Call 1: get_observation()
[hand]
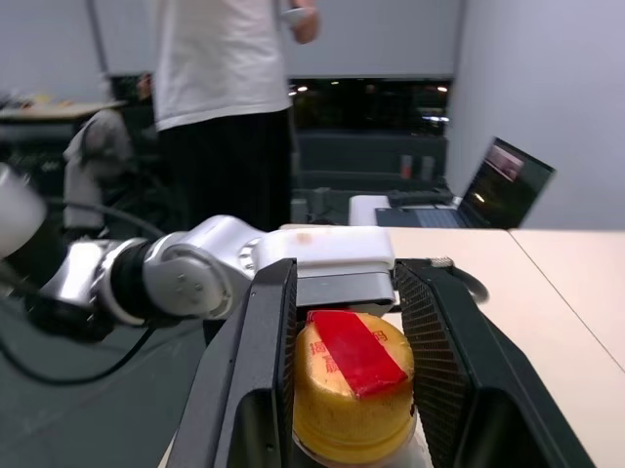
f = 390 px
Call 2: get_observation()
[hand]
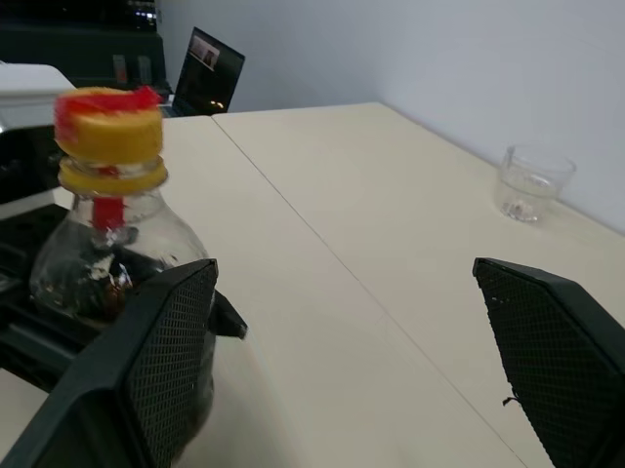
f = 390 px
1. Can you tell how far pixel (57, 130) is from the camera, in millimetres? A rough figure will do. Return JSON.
{"result_mm": 100}
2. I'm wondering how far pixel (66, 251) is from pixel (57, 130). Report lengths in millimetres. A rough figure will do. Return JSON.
{"result_mm": 39}
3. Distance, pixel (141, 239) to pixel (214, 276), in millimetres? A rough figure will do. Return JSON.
{"result_mm": 37}
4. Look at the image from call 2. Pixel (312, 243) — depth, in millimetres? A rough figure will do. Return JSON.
{"result_mm": 437}
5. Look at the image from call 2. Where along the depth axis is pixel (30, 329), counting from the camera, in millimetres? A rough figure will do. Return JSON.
{"result_mm": 124}
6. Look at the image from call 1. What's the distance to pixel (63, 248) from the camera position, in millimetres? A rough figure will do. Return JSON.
{"result_mm": 274}
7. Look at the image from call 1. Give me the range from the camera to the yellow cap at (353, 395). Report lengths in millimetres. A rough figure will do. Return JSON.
{"result_mm": 83}
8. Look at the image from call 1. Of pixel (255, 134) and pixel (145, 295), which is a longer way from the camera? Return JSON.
{"result": "pixel (255, 134)"}
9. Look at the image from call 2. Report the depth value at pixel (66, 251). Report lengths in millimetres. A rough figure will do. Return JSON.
{"result_mm": 119}
